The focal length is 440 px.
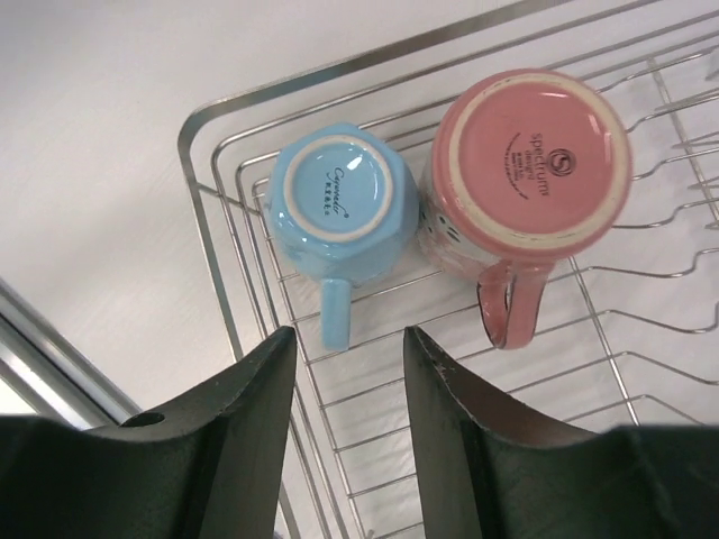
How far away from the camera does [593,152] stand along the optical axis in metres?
0.186

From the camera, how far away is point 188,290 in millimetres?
325

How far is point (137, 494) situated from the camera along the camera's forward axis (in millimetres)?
47

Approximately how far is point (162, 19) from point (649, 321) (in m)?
0.429

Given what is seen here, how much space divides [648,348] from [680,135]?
16.6 centimetres

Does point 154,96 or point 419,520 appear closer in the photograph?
point 419,520

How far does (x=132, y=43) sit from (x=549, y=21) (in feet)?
1.090

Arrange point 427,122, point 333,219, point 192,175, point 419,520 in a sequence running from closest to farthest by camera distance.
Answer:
point 333,219 → point 192,175 → point 419,520 → point 427,122

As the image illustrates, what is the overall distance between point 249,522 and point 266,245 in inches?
10.20

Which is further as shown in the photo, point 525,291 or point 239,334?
point 239,334

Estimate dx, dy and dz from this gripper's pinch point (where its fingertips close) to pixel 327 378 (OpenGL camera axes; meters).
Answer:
(-0.019, -0.056, -0.168)

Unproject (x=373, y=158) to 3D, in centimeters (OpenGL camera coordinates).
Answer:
(0.6, 5.0, -19.3)

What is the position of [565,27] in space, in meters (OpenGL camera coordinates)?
(0.163, 0.195, -0.345)

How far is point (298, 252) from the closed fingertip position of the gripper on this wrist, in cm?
5.9

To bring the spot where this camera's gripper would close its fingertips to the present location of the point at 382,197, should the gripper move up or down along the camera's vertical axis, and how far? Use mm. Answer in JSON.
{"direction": "up", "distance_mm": 53}

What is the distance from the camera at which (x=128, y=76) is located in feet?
1.122

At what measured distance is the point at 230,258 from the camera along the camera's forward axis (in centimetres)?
32.8

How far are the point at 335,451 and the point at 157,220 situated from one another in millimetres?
215

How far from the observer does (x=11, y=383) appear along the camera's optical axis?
12.50 inches

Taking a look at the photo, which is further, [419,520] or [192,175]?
[419,520]

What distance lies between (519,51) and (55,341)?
41.8 cm

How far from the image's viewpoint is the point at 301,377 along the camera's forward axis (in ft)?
1.044

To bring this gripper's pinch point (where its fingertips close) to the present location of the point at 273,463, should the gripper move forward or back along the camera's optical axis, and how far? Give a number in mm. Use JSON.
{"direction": "back", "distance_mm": 43}

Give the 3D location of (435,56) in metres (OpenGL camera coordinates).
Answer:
(0.059, 0.170, -0.343)

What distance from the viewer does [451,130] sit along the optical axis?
0.187 m

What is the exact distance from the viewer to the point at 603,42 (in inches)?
13.52

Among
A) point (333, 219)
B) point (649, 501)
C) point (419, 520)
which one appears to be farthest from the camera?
point (419, 520)
